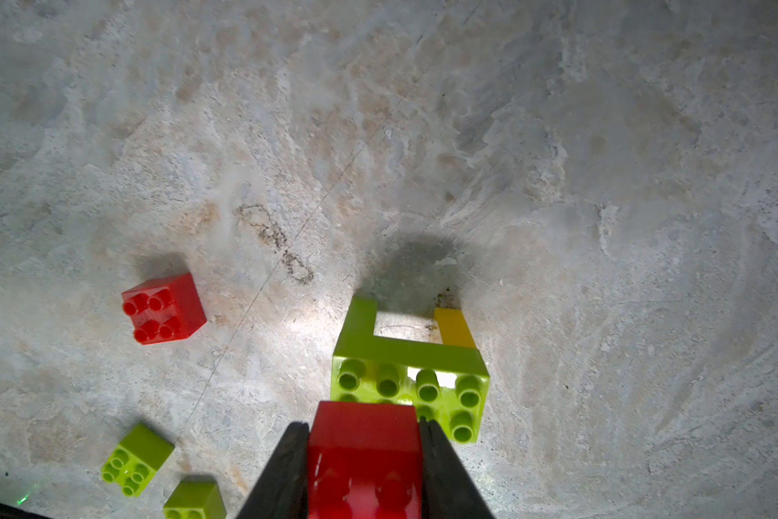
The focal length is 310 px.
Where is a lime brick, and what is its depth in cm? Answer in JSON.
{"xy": [142, 451], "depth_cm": 21.6}
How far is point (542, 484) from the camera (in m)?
0.208
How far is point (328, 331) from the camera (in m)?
0.193
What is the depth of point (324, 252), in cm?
18.0
